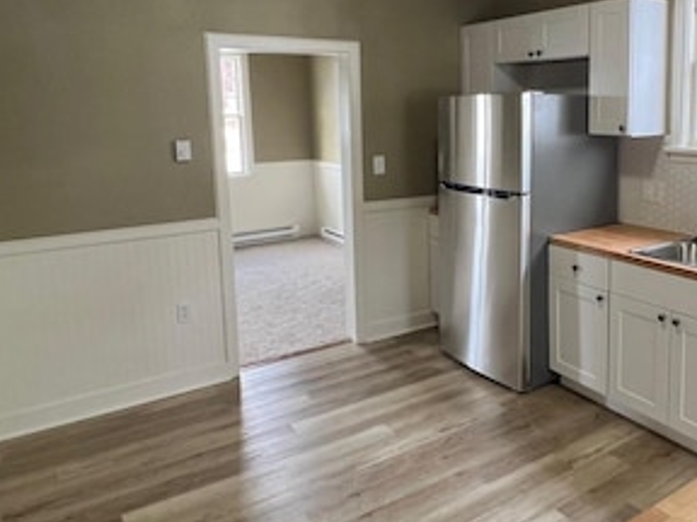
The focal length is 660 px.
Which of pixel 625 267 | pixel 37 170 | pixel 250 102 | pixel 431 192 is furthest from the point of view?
pixel 250 102

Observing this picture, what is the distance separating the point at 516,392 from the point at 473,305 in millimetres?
557

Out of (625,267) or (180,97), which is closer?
(625,267)

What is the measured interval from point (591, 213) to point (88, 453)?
2.80 metres

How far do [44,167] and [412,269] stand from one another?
2256 mm

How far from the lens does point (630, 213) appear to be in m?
3.58

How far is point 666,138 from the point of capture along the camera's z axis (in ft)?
10.7

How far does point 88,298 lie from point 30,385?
0.47 metres

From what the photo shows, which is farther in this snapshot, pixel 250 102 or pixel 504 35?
pixel 250 102

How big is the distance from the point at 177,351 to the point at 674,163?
9.61ft

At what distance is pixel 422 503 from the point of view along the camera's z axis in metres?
2.74

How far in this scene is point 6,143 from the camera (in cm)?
344

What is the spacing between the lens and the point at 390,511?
272 cm

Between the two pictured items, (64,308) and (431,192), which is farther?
(431,192)

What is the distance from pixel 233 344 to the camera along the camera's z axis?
4.10 meters

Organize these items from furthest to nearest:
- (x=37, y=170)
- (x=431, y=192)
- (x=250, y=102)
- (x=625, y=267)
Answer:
1. (x=250, y=102)
2. (x=431, y=192)
3. (x=37, y=170)
4. (x=625, y=267)

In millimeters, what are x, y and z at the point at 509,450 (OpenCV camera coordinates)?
(762, 861, 3029)

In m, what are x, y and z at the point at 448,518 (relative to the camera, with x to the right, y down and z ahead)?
(0.42, 0.98, 2.63)

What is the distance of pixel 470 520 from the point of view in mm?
2600

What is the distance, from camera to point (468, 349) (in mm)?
3923

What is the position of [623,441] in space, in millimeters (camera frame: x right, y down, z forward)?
(1309, 846, 3003)

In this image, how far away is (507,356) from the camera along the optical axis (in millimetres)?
3618

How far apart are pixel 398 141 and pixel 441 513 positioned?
2495 mm
